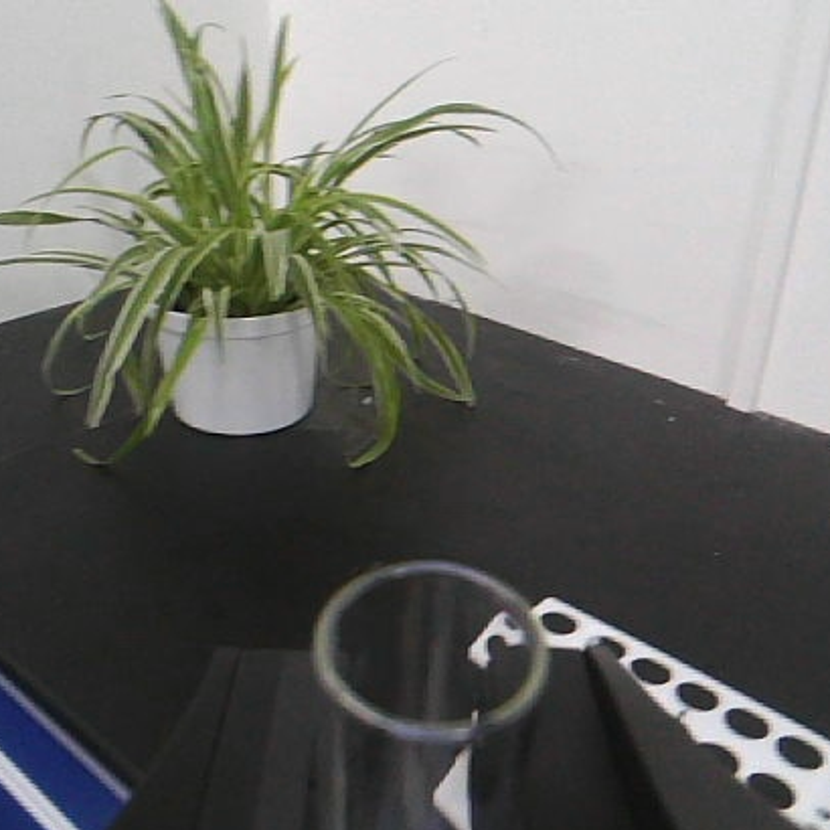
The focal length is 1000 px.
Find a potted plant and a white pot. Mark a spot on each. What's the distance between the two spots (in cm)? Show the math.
Potted plant: at (252, 247), depth ≈ 86.4 cm
White pot: at (247, 383), depth ≈ 93.0 cm
Offset across the image ≈ 11.3 cm
Depth offset = 93.0 - 86.4 = 6.6 cm
Distance = √(offset across the image² + depth offset²) = √(11.3² + 6.6²) = 13.1 cm
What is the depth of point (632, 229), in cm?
107.8
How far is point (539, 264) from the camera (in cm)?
117.7
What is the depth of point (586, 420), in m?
1.022
